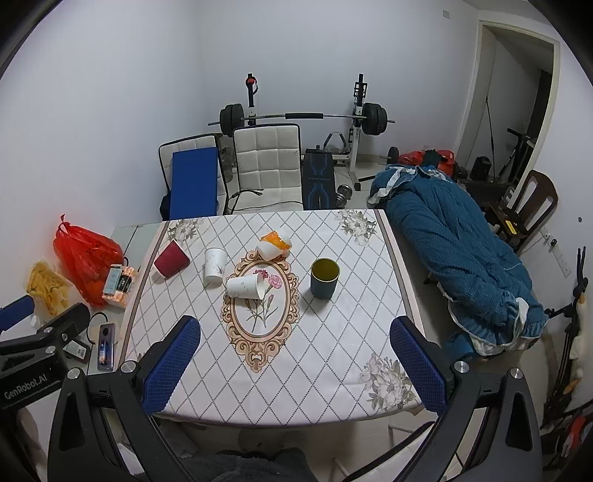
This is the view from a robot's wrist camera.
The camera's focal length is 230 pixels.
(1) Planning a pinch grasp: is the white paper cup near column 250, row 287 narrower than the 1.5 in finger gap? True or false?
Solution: False.
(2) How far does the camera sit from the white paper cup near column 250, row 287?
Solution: It's roughly 23.0 in from the lens.
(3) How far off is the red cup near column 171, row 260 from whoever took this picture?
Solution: 25.8 in or so.
